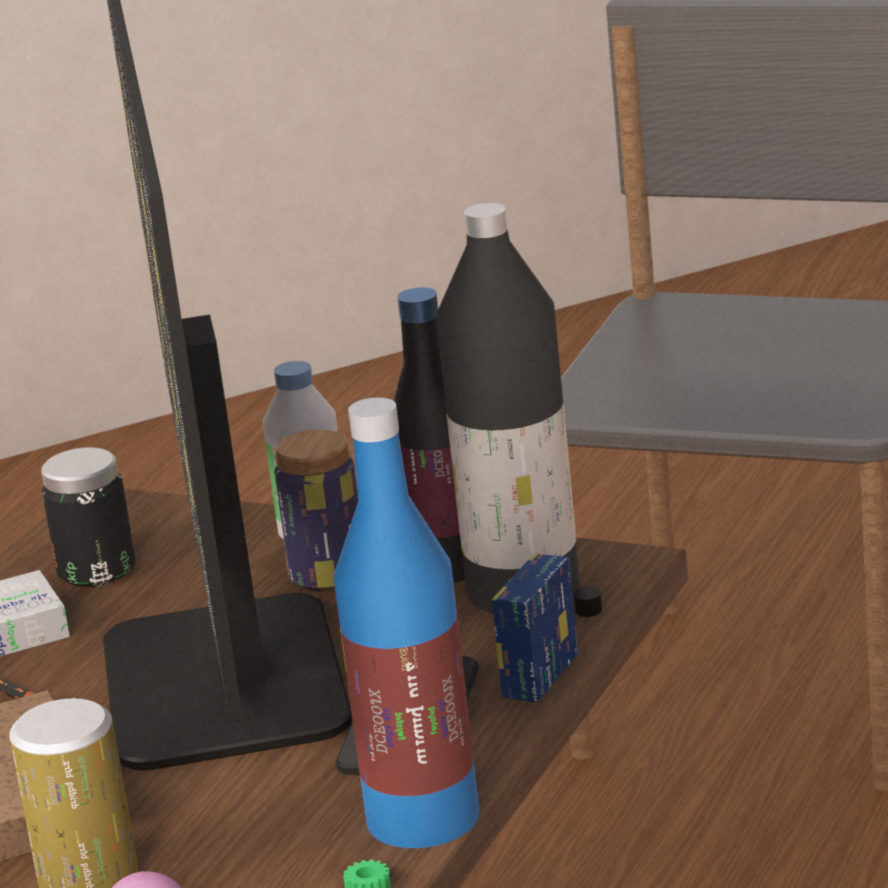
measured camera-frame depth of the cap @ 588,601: 2.1 m
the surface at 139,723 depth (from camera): 2.0 m
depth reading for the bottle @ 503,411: 2.0 m
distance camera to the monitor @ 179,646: 2.1 m
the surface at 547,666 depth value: 2.0 m
